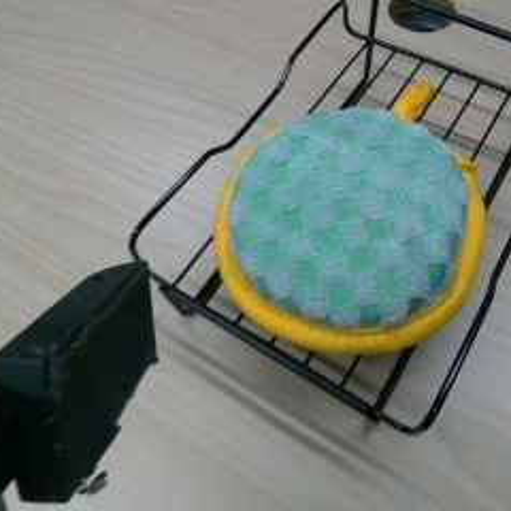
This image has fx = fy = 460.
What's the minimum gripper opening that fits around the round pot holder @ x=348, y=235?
About 119 mm
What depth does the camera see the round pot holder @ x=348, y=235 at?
About 188 mm
